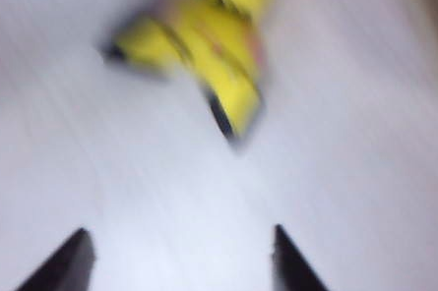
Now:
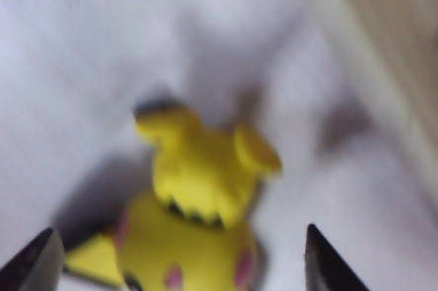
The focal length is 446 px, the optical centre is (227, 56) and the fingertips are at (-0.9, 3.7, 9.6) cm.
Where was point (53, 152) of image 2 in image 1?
out of view
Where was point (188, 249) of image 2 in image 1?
[225, 28]
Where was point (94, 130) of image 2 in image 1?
out of view
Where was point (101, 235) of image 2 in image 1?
[149, 17]
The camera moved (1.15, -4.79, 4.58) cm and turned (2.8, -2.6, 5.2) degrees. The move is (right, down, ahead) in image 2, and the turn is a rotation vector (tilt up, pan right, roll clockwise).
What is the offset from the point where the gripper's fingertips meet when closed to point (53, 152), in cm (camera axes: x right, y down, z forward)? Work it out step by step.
Same point in image 1: out of view, so can't triangulate
Depth ≈ 13.0 cm
Right of the camera = (x - centre x) * depth / focal length = (53 - 227) * 13.0 / 446 = -5.1 cm
Down from the camera = (y - centre y) * depth / focal length = (152 - 56) * 13.0 / 446 = 2.8 cm
From the fingertips = (right, down, depth) - fingertips = (-5.1, 2.8, 13.0) - (-0.9, 3.7, 9.6) = (-4.2, -0.9, 3.4) cm
Between the fingers? no
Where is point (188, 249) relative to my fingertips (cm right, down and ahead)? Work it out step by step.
Same point in image 1: (225, 28)
Lens distortion: small
With the camera's turn undone = (225, 28) rotated by (-2.8, 2.6, -5.2) degrees = (244, 49)
Disparity in y = 49 - 249 = -200 px
Pixels from centre = 49 - 56 = -7 px
Depth = (focal length * move down - pixels from centre * move ahead) / disparity = (446 * (-4.79) - (-7) * 4.58) / (-200) = (-2136.34 - (-32.06)) / (-200) = -2104.28 / (-200) = 10.5 cm
Right of the camera = (x - centre x) * depth / focal length = (188 - 227) * 10.5 / 446 = -0.9 cm
Down from the camera = (y - centre y) * depth / focal length = (249 - 56) * 10.5 / 446 = 4.5 cm
From the fingertips = (right, down, depth) - fingertips = (-0.9, 4.5, 10.5) - (-0.9, 3.7, 9.6) = (0.0, 0.8, 0.9) cm
Between the fingers? maybe
